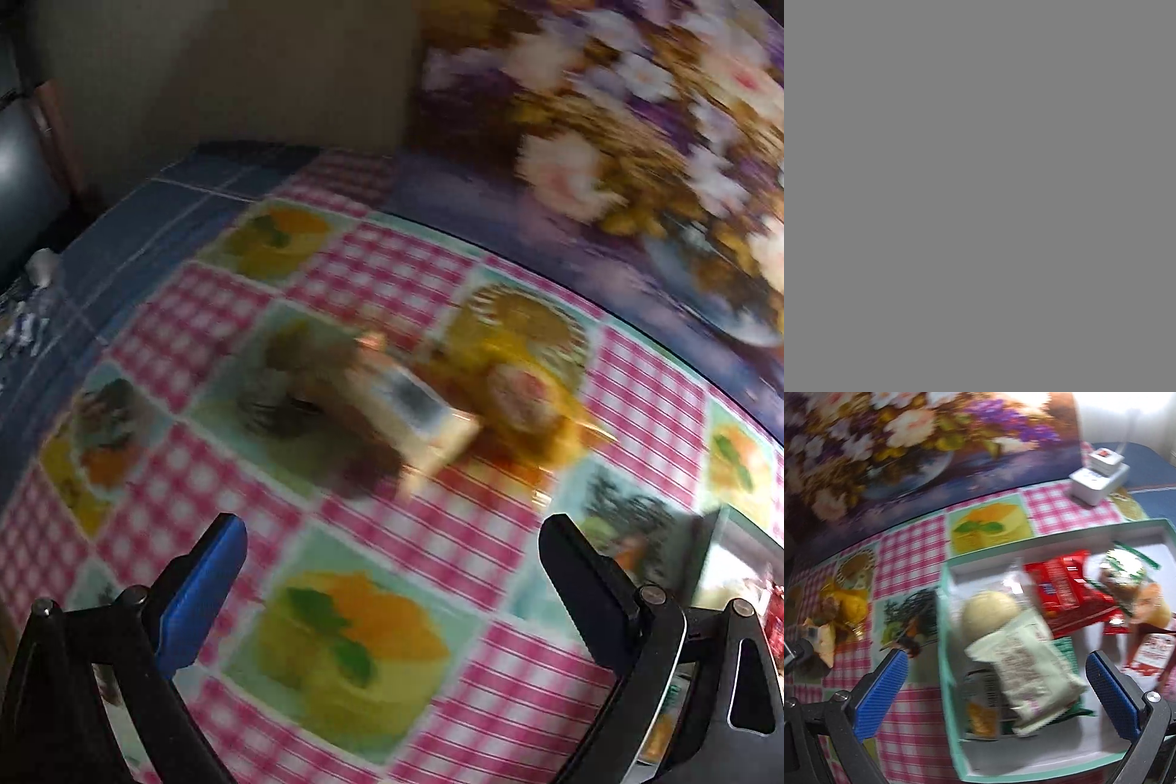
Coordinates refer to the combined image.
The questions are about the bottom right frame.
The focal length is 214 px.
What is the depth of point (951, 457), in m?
0.263
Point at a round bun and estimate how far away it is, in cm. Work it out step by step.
Position in the image: (988, 610)
Edges: (961, 624), (1012, 598)
Size in pixels = √((1012 − 961)² + (624 − 598)²) = 57 px
Actual size ≈ 5.1 cm
Distance from the camera = focal length × actual size / size in pixels = 214 × 5.1 / 57 = 19.1 cm
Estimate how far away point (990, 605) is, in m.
0.185
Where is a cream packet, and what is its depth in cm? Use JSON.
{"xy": [1033, 673], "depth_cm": 14.6}
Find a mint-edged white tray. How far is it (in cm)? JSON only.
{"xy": [953, 691], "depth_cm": 18.1}
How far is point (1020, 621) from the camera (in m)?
0.175
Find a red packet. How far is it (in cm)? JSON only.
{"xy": [1065, 586], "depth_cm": 17.4}
